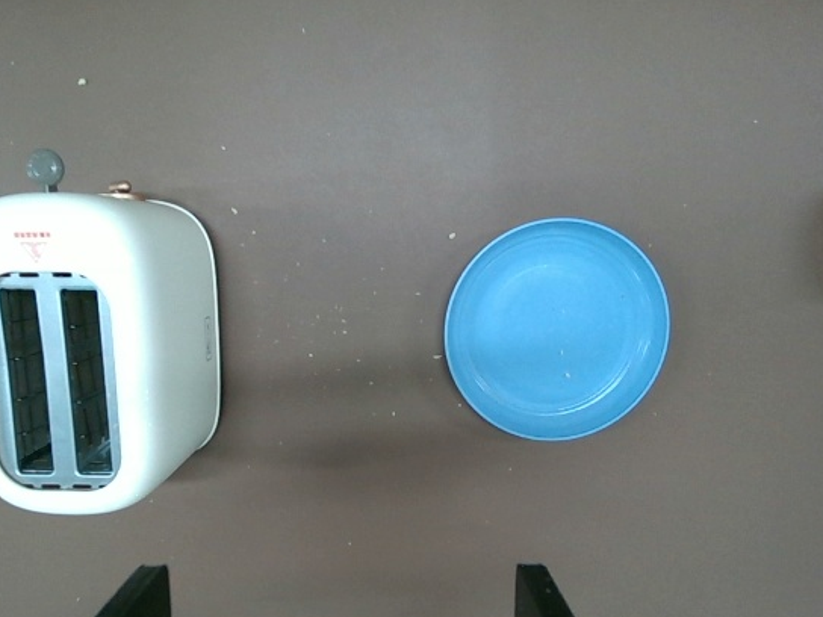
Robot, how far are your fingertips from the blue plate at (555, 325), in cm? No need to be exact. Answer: 42 cm.
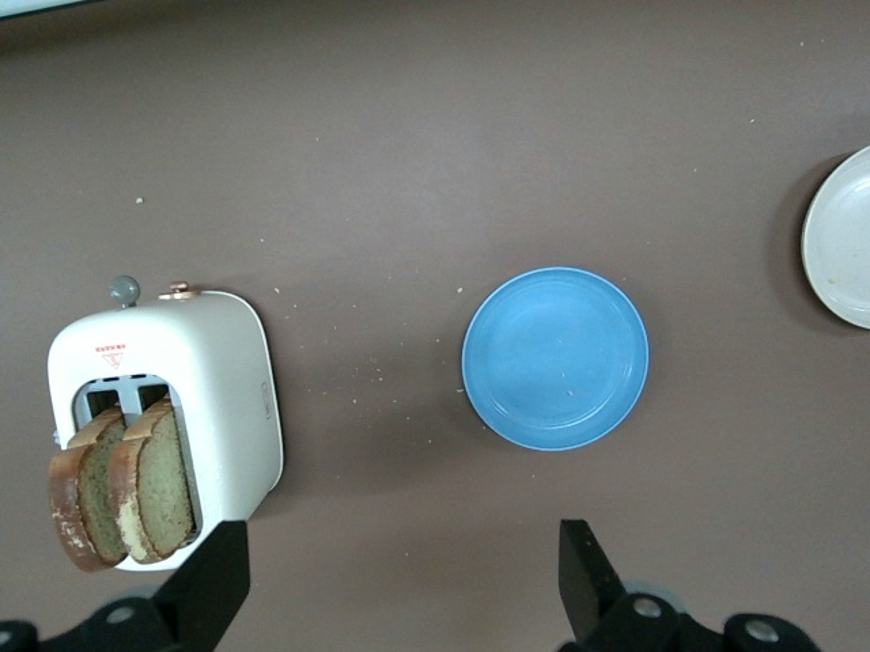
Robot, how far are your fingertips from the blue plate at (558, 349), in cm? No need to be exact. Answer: 43 cm.
